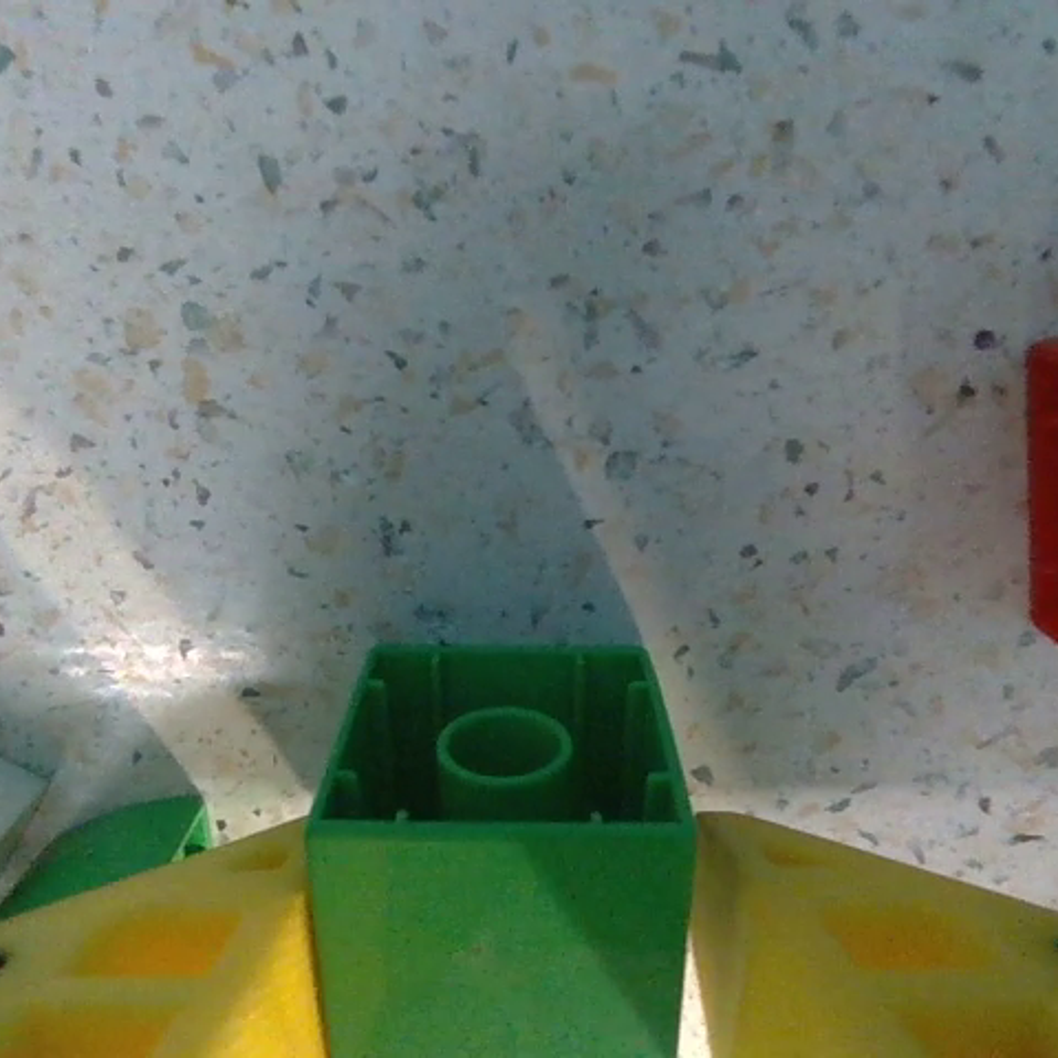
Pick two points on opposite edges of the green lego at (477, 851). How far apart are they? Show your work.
True span ≈ 3.2 cm
Opposite edges: (309, 851), (693, 851)
Span in the image = 693 − 309 = 384 px
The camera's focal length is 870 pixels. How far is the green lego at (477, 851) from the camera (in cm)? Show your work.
Depth = focal length × true span / span in the image = 870 × 3.2 / 384 = 7.2 cm
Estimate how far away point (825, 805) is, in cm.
10.4
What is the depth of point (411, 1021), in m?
0.078
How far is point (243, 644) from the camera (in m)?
0.098
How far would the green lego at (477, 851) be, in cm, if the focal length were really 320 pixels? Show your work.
Depth = focal length × true span / span in the image = 320 × 3.2 / 384 = 2.7 cm
